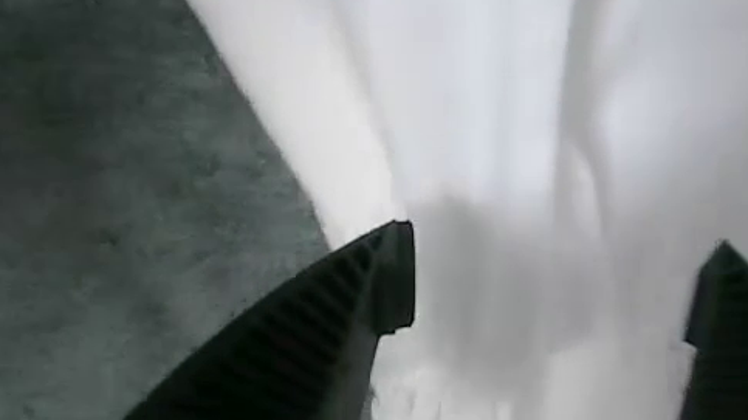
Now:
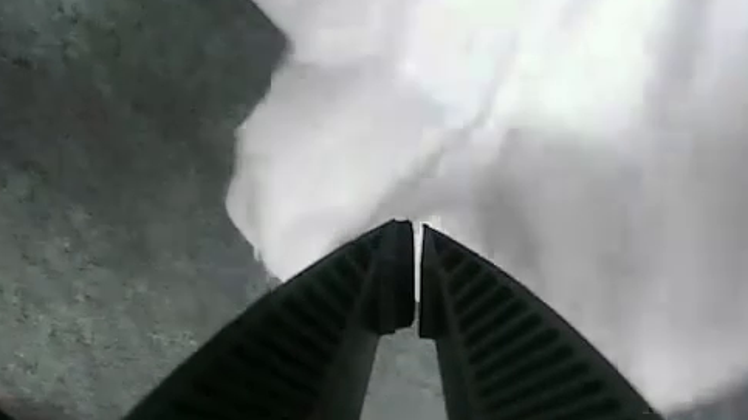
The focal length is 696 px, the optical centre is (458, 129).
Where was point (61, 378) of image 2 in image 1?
out of view
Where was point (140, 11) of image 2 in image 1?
[74, 22]
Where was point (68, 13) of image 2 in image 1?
[2, 4]
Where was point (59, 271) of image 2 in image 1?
out of view
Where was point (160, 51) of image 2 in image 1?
[78, 62]
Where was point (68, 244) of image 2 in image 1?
out of view
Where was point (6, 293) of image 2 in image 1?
out of view
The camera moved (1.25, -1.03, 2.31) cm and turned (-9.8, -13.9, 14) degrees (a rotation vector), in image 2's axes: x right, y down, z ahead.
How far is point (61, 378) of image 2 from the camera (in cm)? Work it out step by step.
Match in image 1: out of view, so can't triangulate
Depth ≈ 21.1 cm
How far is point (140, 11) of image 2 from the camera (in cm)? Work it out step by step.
Match in image 1: (74, 22)
Lens distortion: small
With the camera's turn undone = (74, 22) rotated by (9.8, 13.9, -14) degrees = (236, -15)
Disparity in x = 236 − 140 = 96 px
Pixels from centre = 236 − 458 = -222 px
Depth = (focal length × move right − pixels from centre × move ahead) ÷ disparity = (696 × 1.25 − (-222) × 2.31) ÷ 96 = (870 − (-512.82)) ÷ 96 = 1382.82 ÷ 96 = 14.4 cm
